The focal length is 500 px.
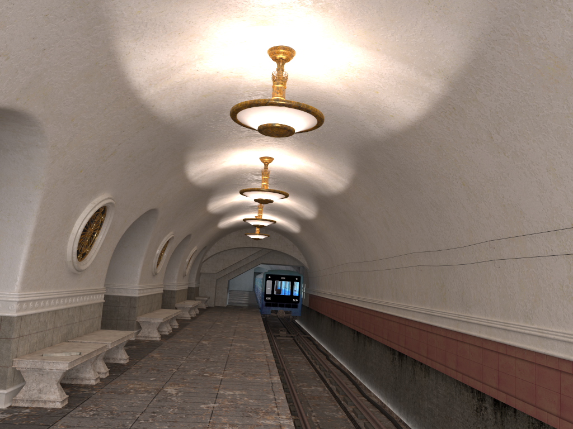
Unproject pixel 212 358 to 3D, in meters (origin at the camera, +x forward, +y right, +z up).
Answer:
(9.41, -1.41, -2.73)

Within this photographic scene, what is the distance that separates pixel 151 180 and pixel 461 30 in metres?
5.90

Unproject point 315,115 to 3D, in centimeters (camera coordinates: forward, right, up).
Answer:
(506, 29, 101)

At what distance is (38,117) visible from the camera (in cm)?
449

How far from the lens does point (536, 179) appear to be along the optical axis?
15.4 feet

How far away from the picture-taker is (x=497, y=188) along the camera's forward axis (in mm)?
5396

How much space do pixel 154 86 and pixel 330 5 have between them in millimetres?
2226

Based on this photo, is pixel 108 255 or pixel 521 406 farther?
pixel 108 255

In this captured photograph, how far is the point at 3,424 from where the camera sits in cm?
479

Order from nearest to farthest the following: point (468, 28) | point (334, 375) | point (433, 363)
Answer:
point (468, 28)
point (433, 363)
point (334, 375)

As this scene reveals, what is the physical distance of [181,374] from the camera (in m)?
7.71

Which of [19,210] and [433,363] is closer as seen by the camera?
[19,210]

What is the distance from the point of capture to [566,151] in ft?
13.6

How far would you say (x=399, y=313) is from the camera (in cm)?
993

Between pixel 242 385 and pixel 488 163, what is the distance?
455 centimetres

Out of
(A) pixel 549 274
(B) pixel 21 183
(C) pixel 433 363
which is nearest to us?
(A) pixel 549 274

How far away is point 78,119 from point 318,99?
119 inches

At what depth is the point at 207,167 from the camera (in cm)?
1005

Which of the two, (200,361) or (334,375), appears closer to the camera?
(200,361)

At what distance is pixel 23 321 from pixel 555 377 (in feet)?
18.7

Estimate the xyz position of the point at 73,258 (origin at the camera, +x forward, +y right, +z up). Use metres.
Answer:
(6.82, -2.93, -0.61)

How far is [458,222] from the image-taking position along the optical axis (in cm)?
667

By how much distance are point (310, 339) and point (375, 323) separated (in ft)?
34.5
